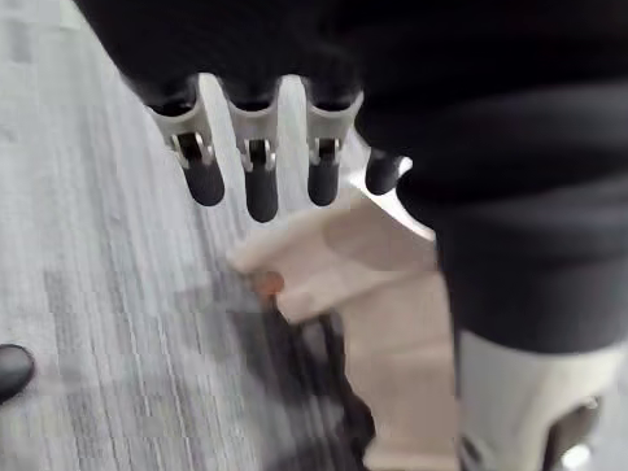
### The spot at 175,441 vs the spot at 345,48: is the first one farther from the camera? Return a boolean.
true

### From where this photo was taken, how far away is the spot at 186,347, in millimetres? Number only.
612

### Let me check the distance from the spot at 327,426 to the spot at 317,46. Give it in millimetres. Number only.
732

### distance camera the spot at 327,426
Give it in millimetres. Number only.
700

